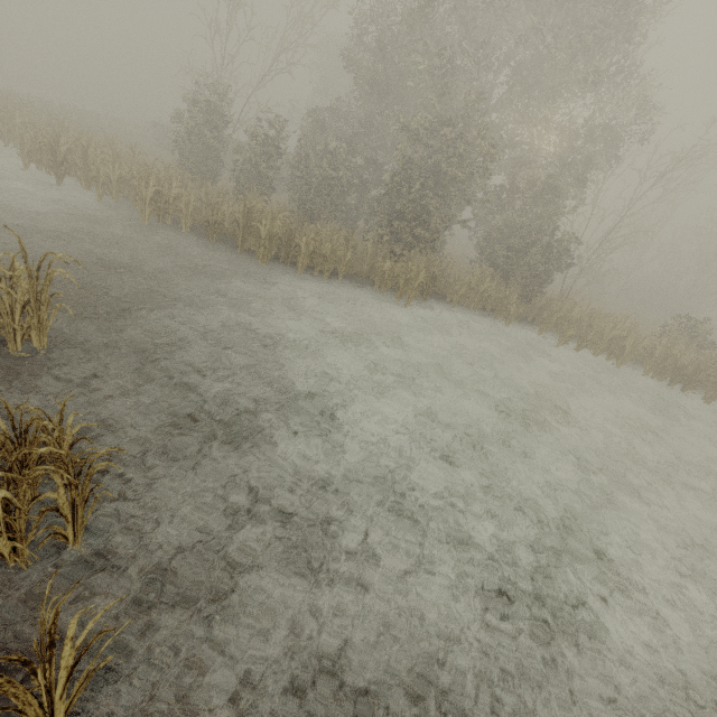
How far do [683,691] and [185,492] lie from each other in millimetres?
6535

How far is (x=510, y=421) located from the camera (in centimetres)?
885

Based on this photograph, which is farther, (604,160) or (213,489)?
(604,160)

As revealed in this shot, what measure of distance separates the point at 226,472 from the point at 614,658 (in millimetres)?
5449

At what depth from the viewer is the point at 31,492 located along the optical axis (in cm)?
387

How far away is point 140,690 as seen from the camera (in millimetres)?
2930

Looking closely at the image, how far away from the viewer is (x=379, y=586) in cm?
429

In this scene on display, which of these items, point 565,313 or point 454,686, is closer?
point 454,686

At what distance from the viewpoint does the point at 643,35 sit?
51.8 ft

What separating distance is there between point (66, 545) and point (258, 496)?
2.01 m

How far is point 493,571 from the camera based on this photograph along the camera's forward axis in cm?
496

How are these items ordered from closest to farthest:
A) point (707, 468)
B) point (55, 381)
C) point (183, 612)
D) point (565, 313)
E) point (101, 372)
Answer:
1. point (183, 612)
2. point (55, 381)
3. point (101, 372)
4. point (707, 468)
5. point (565, 313)

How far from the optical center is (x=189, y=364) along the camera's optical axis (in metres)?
6.88

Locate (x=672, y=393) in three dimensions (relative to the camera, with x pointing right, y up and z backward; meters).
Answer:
(13.02, -1.46, -14.85)

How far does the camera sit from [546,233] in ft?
61.2

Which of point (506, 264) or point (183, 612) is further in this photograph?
point (506, 264)

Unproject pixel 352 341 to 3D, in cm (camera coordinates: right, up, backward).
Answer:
(-17, 49, -1010)

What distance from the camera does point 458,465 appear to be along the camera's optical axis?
6.76 m

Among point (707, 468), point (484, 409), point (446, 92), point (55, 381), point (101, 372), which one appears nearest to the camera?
point (55, 381)

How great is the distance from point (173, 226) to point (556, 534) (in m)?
15.9

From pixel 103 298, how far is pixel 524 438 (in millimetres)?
10101

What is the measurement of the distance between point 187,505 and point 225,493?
0.47m

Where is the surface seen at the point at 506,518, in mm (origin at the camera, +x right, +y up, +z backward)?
(2462, -2648, -5945)
